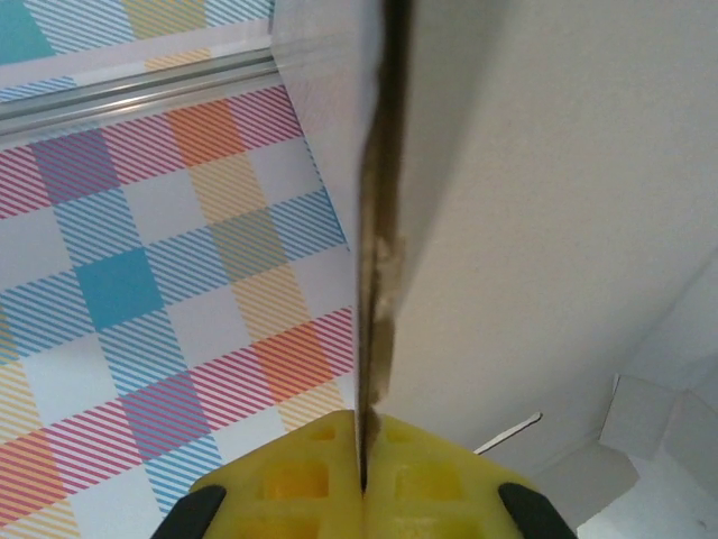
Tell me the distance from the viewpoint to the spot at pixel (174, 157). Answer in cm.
Looks like 61.2 cm.
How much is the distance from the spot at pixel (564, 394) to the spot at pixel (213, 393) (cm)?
Around 49.5 cm, point to point.
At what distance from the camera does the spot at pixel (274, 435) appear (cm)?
I'd say 58.5 cm.
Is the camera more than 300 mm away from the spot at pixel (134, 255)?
yes
